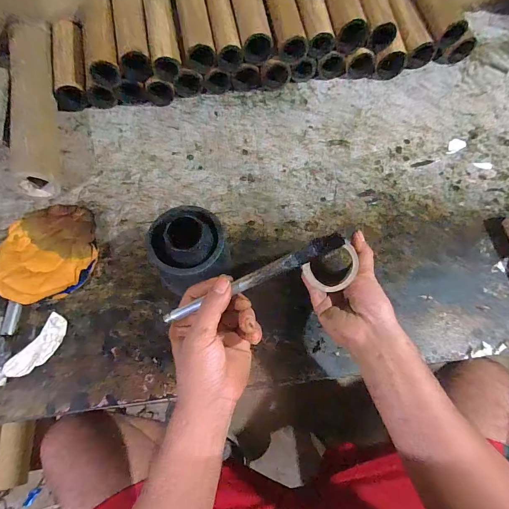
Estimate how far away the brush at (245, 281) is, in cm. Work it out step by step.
Edges: (166, 323), (342, 235)
Physical span across the line of sight ≈ 19.0 cm
Span in pixels = √((342 - 166)² + (323 - 235)²) = 197 px
Focal length ≈ 320 px
Depth = focal length · physical span / span in pixels = 320 · 19.0 / 197 = 30.9 cm
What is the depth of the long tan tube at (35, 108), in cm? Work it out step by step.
Edges: (34, 22), (35, 197)
Physical span across the line of sight ≈ 32.5 cm
Span in pixels = √((35 - 34)² + (197 - 22)²) = 175 px
Depth = focal length · physical span / span in pixels = 320 · 32.5 / 175 = 59.4 cm
